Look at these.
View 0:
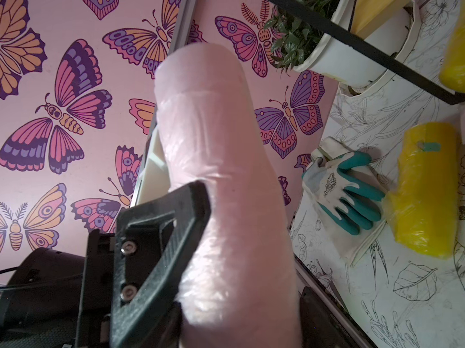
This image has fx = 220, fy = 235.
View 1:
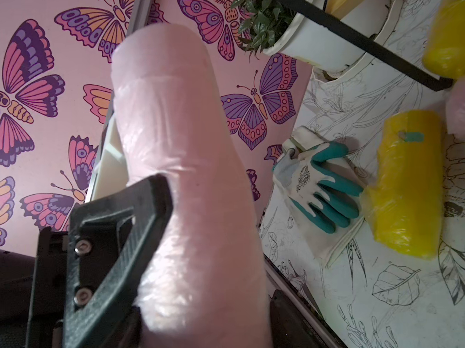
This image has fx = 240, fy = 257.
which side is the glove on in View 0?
Right.
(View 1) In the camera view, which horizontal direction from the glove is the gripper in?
Left.
